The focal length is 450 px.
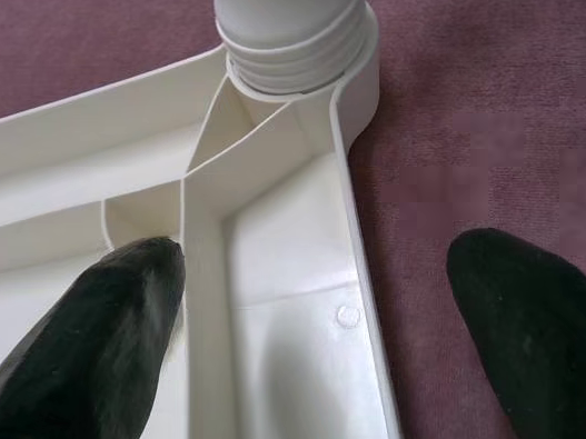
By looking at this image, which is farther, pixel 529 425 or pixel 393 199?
pixel 393 199

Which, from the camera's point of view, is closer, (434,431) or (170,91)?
(434,431)

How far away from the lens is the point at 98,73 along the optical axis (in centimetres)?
25.5

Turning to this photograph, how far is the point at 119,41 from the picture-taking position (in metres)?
0.262

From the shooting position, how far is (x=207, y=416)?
128 millimetres

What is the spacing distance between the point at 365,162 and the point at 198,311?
8.4 cm

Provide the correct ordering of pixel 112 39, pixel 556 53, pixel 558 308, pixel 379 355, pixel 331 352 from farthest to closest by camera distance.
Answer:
pixel 112 39 → pixel 556 53 → pixel 331 352 → pixel 379 355 → pixel 558 308

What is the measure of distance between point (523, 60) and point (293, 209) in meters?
0.105

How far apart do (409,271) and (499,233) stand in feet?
0.206

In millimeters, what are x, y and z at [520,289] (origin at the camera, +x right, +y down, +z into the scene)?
(37, 11, 76)

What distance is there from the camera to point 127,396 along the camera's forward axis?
67mm

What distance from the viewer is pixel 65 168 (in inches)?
8.52

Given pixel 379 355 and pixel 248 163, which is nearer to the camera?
pixel 379 355

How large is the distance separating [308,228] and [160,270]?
0.270 feet

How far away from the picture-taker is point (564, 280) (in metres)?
0.072

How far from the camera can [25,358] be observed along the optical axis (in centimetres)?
5.8

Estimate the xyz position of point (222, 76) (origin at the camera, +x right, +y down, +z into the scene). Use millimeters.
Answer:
(-27, -56, 176)

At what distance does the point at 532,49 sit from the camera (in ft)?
0.575

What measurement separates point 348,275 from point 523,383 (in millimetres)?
79

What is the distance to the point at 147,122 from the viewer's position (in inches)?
7.80

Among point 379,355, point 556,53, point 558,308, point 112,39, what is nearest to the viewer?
point 558,308

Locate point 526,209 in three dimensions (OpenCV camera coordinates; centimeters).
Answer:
(7.7, -0.3, 15.2)

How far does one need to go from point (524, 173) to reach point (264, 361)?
10.8 centimetres
